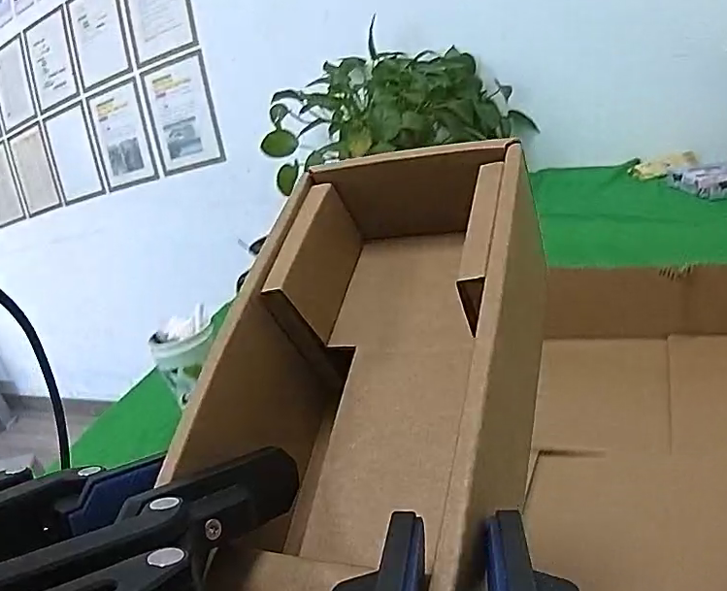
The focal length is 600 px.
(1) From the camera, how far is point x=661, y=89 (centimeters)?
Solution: 107.9
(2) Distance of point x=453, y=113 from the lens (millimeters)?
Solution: 1087
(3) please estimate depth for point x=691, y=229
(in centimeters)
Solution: 76.5
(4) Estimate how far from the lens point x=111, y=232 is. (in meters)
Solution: 1.895
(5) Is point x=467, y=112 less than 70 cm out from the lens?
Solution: no
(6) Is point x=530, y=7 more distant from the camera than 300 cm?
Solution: no
